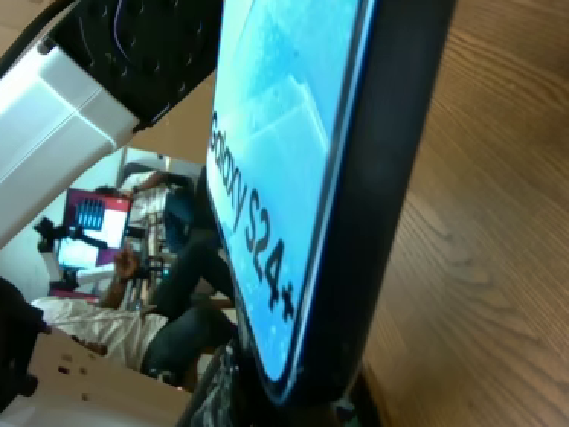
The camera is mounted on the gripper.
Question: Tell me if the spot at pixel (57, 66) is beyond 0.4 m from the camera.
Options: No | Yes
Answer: No

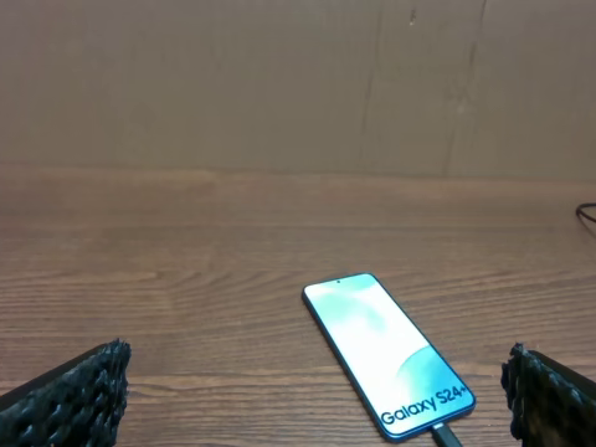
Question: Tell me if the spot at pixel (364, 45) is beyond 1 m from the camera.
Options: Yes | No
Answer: No

